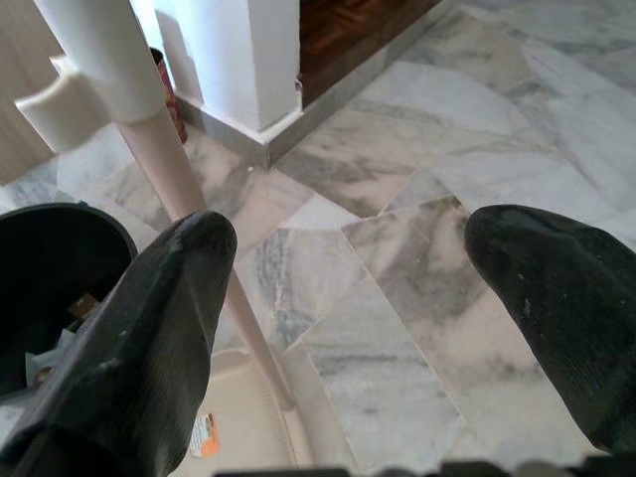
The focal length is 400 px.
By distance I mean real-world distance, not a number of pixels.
I want to know how far point (300, 156) is from point (152, 77).
98.1 centimetres
Say whether point (421, 258) sits closer to the lens than point (546, 149) does. True or false?
True
For point (152, 77) and point (300, 156), whose distance to the camera is larger?
Point (300, 156)
What's the camera depth reading for point (281, 331)?
80.6 centimetres
camera distance: point (443, 159) less than point (616, 333)? True or false?
False
Report the point-to-point distance between point (546, 149) and point (281, 331).
91.0 centimetres
